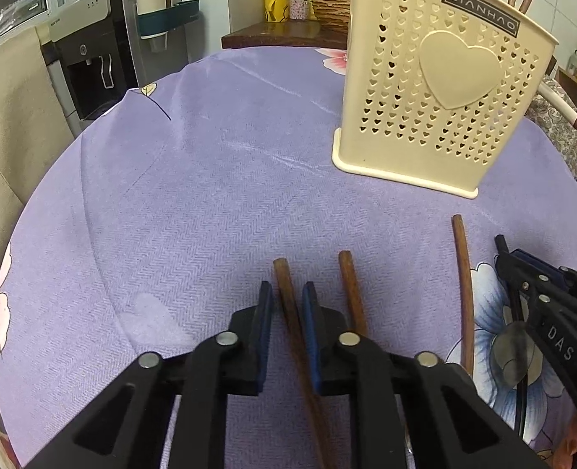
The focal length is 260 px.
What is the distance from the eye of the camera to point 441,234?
155 mm

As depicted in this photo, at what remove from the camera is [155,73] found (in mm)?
547

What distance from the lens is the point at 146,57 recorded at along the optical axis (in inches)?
18.89

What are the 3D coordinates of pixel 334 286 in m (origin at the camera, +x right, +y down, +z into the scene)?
(0.024, 0.028, 0.134)

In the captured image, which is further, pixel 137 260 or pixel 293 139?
pixel 293 139

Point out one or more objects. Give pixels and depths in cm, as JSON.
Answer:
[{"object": "brown wooden chopstick", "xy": [286, 283], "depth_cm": 13.2}, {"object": "purple cloth", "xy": [201, 183], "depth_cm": 17.6}, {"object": "cream holder", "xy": [446, 91], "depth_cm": 11.6}]

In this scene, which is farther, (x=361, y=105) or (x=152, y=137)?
(x=152, y=137)

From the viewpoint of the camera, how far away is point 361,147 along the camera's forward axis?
17.1 centimetres

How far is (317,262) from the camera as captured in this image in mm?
142

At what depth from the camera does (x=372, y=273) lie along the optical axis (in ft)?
0.453

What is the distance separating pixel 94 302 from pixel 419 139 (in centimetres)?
23.5

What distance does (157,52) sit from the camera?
471 millimetres

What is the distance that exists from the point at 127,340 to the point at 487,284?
0.718 feet

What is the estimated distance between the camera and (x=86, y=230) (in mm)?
148

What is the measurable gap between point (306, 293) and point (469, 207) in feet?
0.516

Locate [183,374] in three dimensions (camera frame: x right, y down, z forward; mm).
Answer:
(-30, 41, 63)

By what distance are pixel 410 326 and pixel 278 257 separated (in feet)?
0.270
